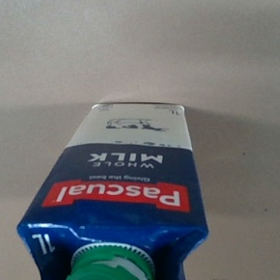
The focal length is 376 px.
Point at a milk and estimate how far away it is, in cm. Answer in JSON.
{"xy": [128, 165], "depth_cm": 16.8}
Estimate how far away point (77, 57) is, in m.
0.29
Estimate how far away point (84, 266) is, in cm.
12.3
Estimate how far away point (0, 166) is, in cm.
33.1
